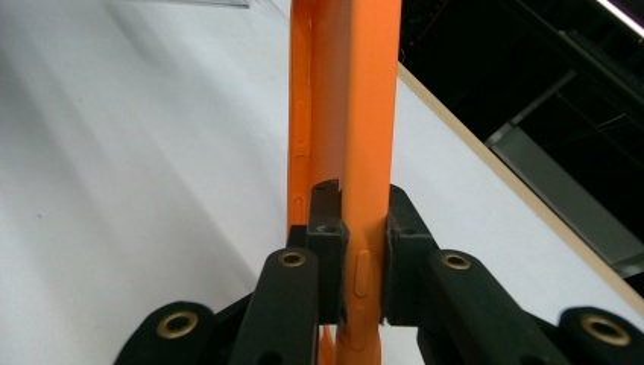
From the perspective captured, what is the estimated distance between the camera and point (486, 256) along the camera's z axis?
267 mm

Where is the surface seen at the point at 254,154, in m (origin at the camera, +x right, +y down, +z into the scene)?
(-0.044, -0.018, 0.217)

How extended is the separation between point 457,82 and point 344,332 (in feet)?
4.988

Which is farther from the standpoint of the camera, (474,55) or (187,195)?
(474,55)

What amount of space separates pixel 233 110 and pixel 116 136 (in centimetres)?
7.8

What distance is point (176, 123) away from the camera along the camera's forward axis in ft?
0.666

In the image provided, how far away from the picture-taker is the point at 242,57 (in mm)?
278

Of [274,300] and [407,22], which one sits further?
[407,22]

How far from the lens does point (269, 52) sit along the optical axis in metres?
0.302

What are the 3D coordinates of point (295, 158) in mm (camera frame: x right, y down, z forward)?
(-11, -9, 134)

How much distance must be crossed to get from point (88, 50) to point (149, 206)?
4.68 inches

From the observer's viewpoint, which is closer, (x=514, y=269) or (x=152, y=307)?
(x=152, y=307)

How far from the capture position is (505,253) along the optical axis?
0.283 m

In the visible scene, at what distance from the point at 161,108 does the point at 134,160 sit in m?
0.045

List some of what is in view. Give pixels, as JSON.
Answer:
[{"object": "orange phone case", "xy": [345, 114]}]

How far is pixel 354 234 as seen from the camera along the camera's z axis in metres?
0.075

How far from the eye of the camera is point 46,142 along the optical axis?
0.159 meters

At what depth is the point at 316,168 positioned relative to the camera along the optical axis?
12.4 cm
